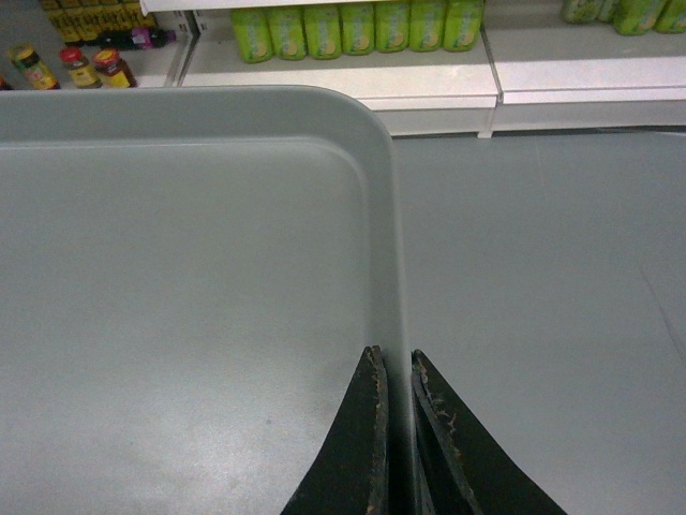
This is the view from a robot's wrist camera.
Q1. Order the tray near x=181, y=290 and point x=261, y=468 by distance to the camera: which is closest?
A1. Point x=261, y=468.

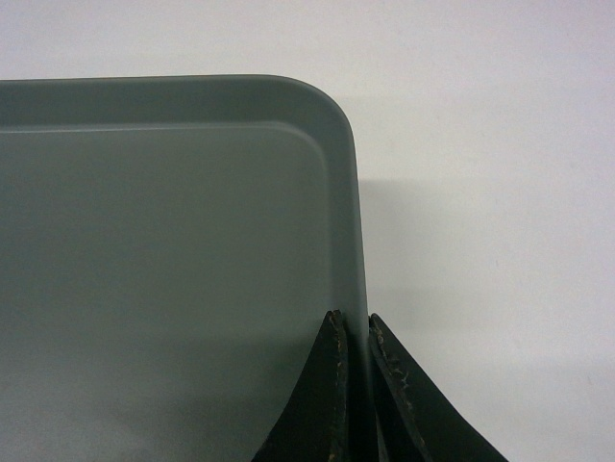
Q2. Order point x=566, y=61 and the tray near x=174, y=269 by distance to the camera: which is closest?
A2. The tray near x=174, y=269.

